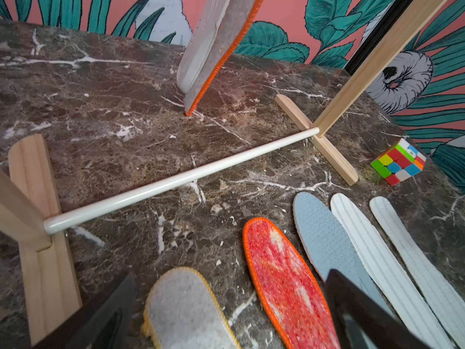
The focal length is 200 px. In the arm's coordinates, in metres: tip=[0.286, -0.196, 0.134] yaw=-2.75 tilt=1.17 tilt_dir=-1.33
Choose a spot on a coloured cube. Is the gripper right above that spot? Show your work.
Coloured cube: at (400, 163)
Going straight down, the gripper lands at: (190, 306)
Error right in the picture ≈ 0.365 m
Error up in the picture ≈ 0.215 m
Picture right, in the arm's axes = (cos(yaw), sin(yaw)) = (cos(-2.75), sin(-2.75)) = (-0.924, -0.382)
Picture up, in the arm's axes = (-sin(yaw), cos(yaw)) = (0.382, -0.924)
Move = error right × picture right + error up × picture up = 0.365 × (-0.924, -0.382) + 0.215 × (0.382, -0.924) = (-0.255, -0.338) m
Goal = tip + move = (0.286, -0.196) + (-0.255, -0.338) = (0.031, -0.534) m
Length of the move = √((-0.255)² + (-0.338)²) = 0.423 m
Lined up (within 0.02 m)? 0.423 ≥ 0.02, so no
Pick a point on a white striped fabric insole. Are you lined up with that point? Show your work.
White striped fabric insole: at (384, 269)
Going straight down, the gripper lands at: (190, 306)
Error right in the picture ≈ 0.270 m
Error up in the picture ≈ 0.045 m
Picture right, in the arm's axes = (cos(yaw), sin(yaw)) = (cos(-2.75), sin(-2.75)) = (-0.924, -0.382)
Picture up, in the arm's axes = (-sin(yaw), cos(yaw)) = (0.382, -0.924)
Move = error right × picture right + error up × picture up = 0.270 × (-0.924, -0.382) + 0.045 × (0.382, -0.924) = (-0.232, -0.145) m
Goal = tip + move = (0.286, -0.196) + (-0.232, -0.145) = (0.054, -0.341) m
Length of the move = √((-0.232)² + (-0.145)²) = 0.274 m
Lined up (within 0.02 m)? 0.274 ≥ 0.02, so no
